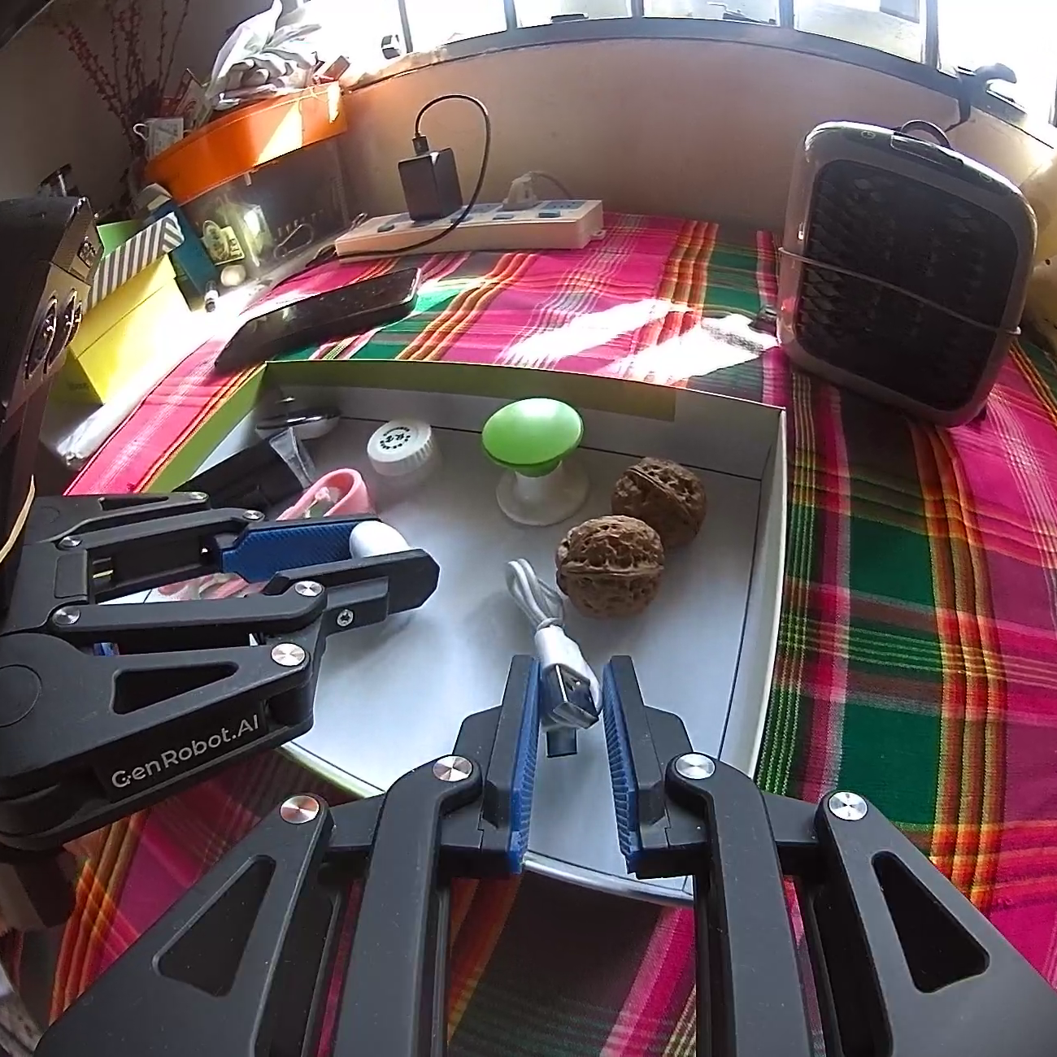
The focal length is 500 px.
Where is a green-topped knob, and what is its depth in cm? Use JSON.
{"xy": [530, 438], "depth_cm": 15.6}
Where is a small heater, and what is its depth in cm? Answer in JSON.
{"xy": [905, 244], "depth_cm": 14.2}
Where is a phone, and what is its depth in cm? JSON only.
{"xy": [386, 298], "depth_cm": 29.5}
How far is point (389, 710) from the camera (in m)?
0.138
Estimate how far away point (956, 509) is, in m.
0.164
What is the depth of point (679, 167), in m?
0.379
